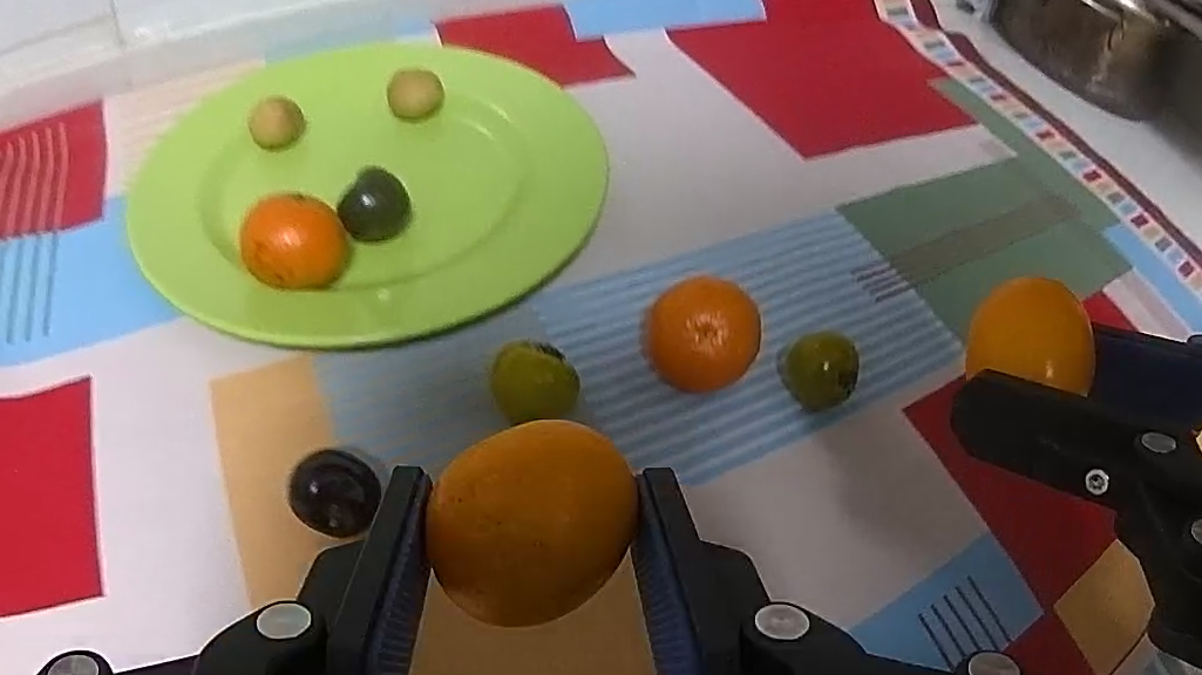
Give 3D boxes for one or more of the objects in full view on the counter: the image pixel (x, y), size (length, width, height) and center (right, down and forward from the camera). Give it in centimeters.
- green lime: [820, 370]; [2.6, 2.1, 2.5]; [7.9, 1.6, 25.3] cm

